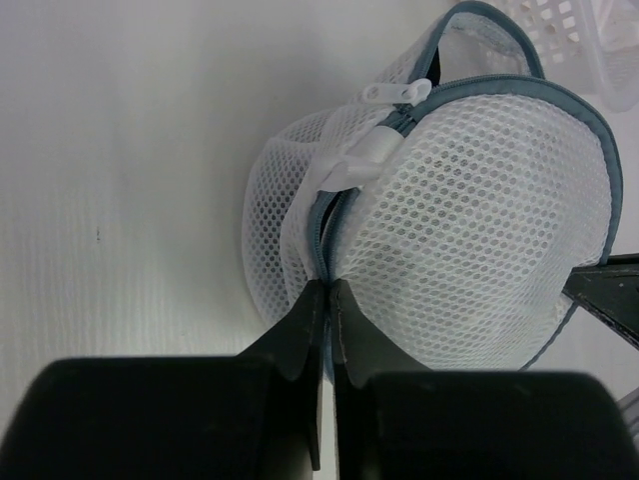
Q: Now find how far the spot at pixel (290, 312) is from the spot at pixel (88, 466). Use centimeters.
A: 8.0 centimeters
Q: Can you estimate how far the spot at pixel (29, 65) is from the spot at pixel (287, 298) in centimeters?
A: I get 15.6 centimeters.
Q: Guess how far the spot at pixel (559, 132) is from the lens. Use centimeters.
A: Around 14.9 centimeters.
